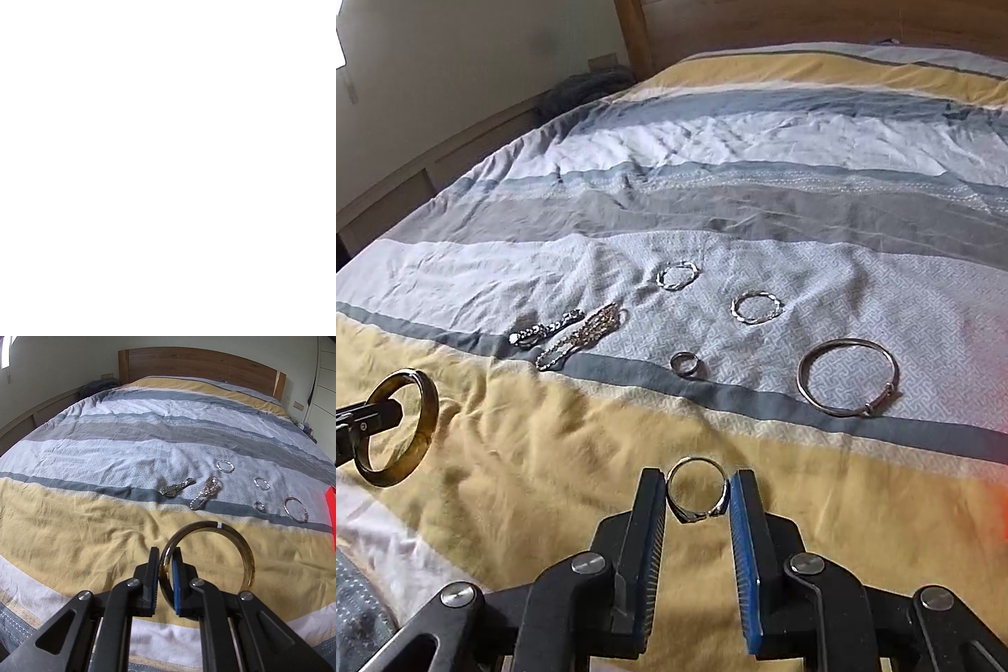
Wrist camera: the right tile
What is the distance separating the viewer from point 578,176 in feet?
2.472

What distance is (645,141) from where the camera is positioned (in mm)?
827

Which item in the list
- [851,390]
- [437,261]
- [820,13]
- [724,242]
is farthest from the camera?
[820,13]

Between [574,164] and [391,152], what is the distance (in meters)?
1.045

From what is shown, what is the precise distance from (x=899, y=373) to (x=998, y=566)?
0.146m

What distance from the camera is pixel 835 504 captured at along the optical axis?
0.206m

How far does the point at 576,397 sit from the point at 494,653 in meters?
0.257

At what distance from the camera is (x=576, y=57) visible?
186.7 centimetres

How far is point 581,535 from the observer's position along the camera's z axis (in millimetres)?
218

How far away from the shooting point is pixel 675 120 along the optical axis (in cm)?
96.7

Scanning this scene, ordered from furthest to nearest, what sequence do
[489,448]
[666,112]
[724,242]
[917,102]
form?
[666,112]
[917,102]
[724,242]
[489,448]

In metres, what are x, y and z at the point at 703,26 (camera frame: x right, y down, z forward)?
(0.110, -1.352, 1.501)

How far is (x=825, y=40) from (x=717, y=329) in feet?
5.396

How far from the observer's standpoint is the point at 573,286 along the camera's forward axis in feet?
1.385

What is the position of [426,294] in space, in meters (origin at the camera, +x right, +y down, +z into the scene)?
(-0.342, -0.065, 0.526)

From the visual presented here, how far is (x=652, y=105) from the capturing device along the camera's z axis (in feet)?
3.995

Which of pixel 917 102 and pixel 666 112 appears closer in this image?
pixel 917 102

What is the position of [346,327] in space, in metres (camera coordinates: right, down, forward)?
(-0.502, -0.024, 0.518)

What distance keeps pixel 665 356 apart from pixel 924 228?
30.5 cm

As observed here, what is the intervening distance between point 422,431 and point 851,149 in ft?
2.275

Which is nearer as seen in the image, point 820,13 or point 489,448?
point 489,448

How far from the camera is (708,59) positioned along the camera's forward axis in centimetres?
132.1
